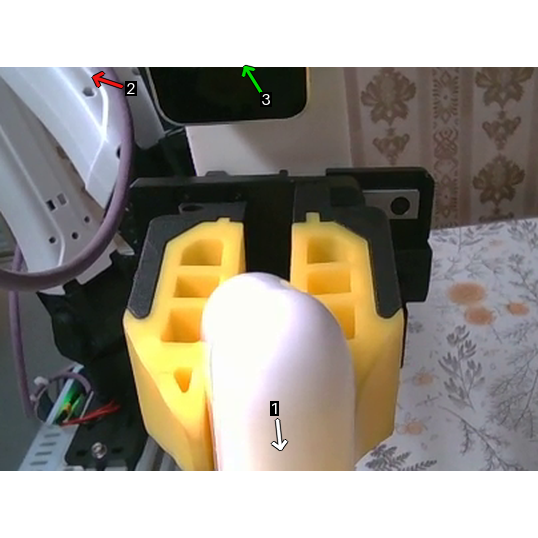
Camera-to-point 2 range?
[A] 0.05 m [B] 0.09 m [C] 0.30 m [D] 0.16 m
C
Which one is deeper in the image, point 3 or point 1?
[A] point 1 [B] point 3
B
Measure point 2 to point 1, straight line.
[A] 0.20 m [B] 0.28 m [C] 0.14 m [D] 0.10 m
B
